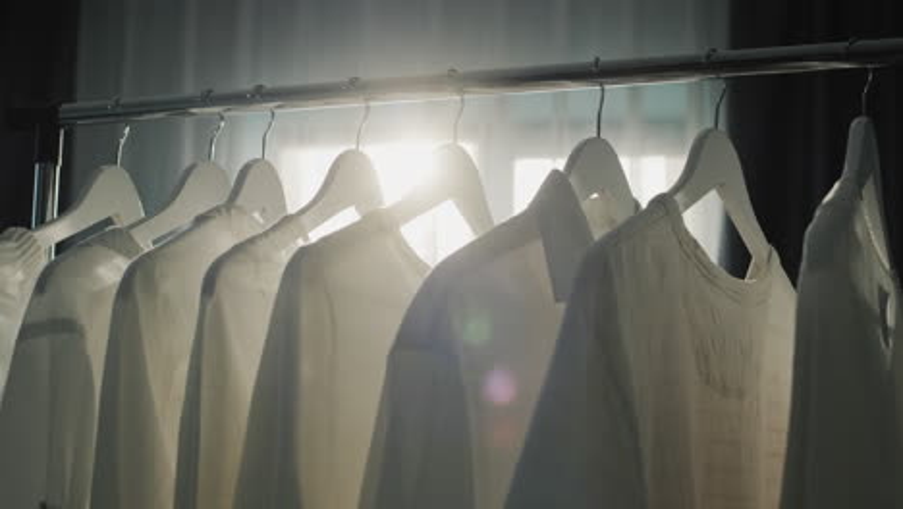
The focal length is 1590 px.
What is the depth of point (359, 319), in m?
1.78
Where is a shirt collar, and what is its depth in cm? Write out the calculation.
Pixel: (560, 230)
Edges: (554, 170), (566, 299)
Apparent size = sqrt((566 - 554)^2 + (299 - 170)^2) = 130 px
True size: about 13.6 cm
Distance from the camera = focal length * true size / apparent size = 1590 * 13.6 / 130 = 166.3 cm
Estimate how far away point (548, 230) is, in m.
1.66
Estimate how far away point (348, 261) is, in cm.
175.4
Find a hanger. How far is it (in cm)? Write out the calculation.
Pixel: (867, 172)
Edges: (869, 68), (884, 265)
Apparent size = sqrt((884 - 869)^2 + (265 - 68)^2) = 198 px
True size: about 20.6 cm
Distance from the camera = focal length * true size / apparent size = 1590 * 20.6 / 198 = 165.4 cm
